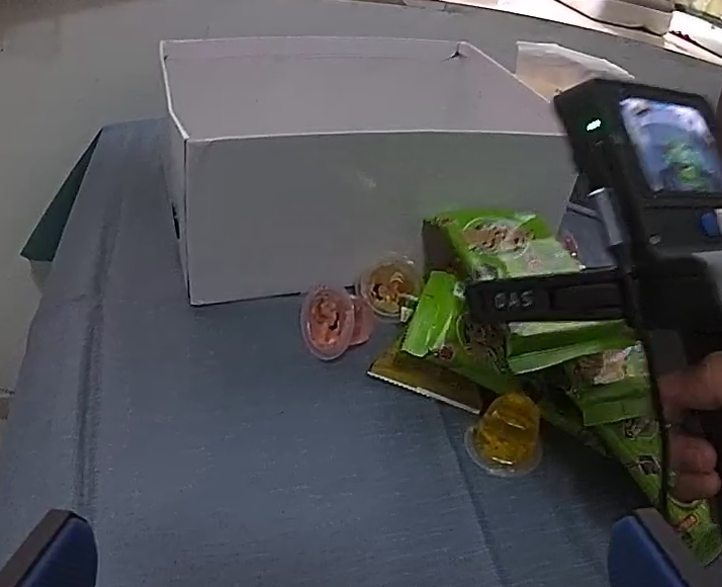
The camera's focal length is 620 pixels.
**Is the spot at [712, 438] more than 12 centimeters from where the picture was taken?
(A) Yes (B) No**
A

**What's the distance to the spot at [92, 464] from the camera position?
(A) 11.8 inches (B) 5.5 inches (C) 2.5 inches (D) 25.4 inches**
A

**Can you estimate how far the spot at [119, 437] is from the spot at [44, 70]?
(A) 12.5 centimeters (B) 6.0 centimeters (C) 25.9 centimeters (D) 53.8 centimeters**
D

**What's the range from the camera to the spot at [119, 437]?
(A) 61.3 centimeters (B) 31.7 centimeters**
B

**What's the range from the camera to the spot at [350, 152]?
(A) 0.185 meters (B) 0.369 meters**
B

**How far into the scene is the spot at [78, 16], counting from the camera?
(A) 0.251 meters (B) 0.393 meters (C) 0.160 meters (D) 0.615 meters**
D

